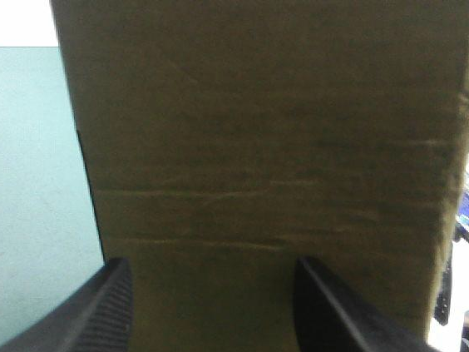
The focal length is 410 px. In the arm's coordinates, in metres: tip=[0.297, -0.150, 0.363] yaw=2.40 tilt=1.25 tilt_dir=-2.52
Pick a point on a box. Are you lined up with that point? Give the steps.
Box: pixel (266, 126)
Spot straight below the gripper: (151, 351)
Error right in the image ≈ -0.008 m (measured in the arm's xy plane; from this camera angle, the point appears right of the landing spot)
Error up in the image ≈ 0.025 m
Image right, in the arm's axes = (cos(yaw), sin(yaw)) = (cos(2.40), sin(2.40)) = (-0.737, 0.675)
Image up, in the arm's axes = (-sin(yaw), cos(yaw)) = (-0.675, -0.737)
Move = error right · image right + error up · image up = -0.008 · (-0.737, 0.675) + 0.025 · (-0.675, -0.737) = (-0.011, -0.024) m
Goal = tip + move = (0.297, -0.150) + (-0.011, -0.024) = (0.286, -0.174) m
Length of the move = √((-0.011)² + (-0.024)²) = 0.026 m
Lined up (within 0.02 m)? 0.026 ≥ 0.02, so no
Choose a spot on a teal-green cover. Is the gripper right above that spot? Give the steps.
Teal-green cover: pixel (9, 208)
Spot straight below the gripper: (151, 351)
Error right in the image ≈ -0.074 m
Error up in the image ≈ 0.248 m
Image right, in the arm's axes = (cos(yaw), sin(yaw)) = (cos(2.40), sin(2.40)) = (-0.737, 0.675)
Image up, in the arm's axes = (-sin(yaw), cos(yaw)) = (-0.675, -0.737)
Move = error right · image right + error up · image up = -0.074 · (-0.737, 0.675) + 0.248 · (-0.675, -0.737) = (-0.113, -0.233) m
Goal = tip + move = (0.297, -0.150) + (-0.113, -0.233) = (0.184, -0.383) m
Length of the move = √((-0.113)² + (-0.233)²) = 0.259 m
Lined up (within 0.02 m)? 0.259 ≥ 0.02, so no
